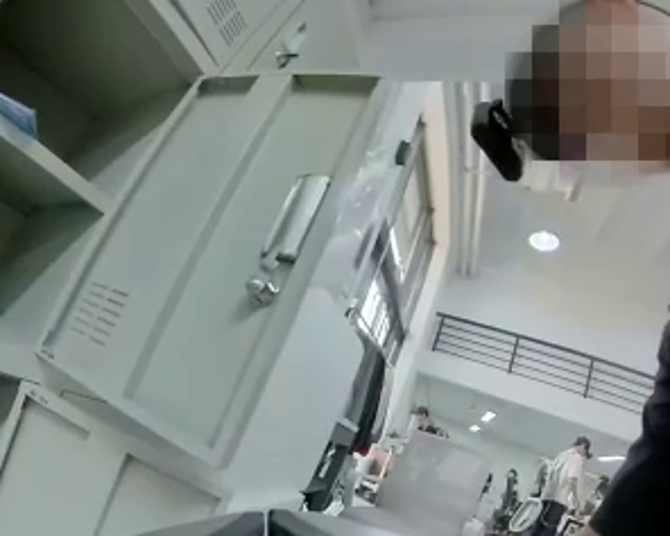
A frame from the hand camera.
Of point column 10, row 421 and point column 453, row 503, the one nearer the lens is point column 10, row 421.
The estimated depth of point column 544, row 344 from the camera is 5.80 meters.
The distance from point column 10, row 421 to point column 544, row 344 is 7.04 meters.
